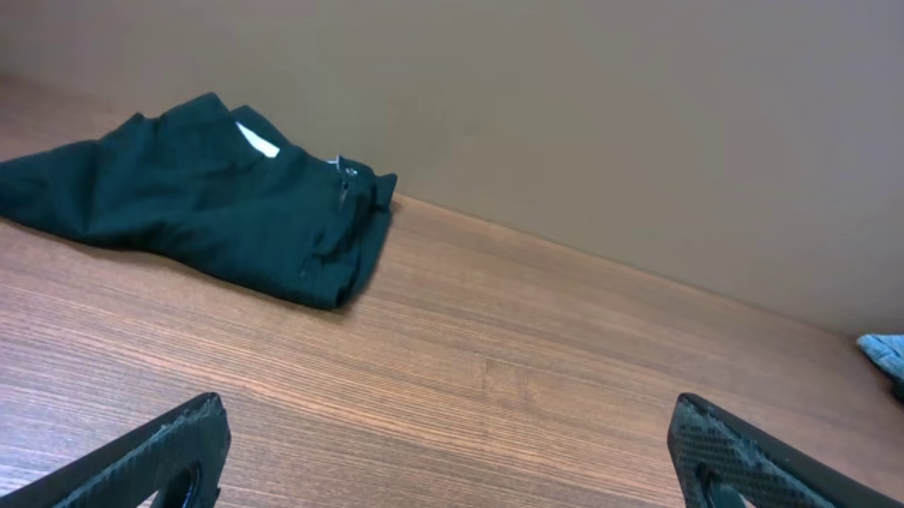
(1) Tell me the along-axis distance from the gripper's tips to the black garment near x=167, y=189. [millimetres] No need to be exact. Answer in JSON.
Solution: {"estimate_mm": 326}
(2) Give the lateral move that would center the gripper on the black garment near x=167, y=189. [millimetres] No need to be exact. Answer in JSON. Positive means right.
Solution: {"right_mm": -260}
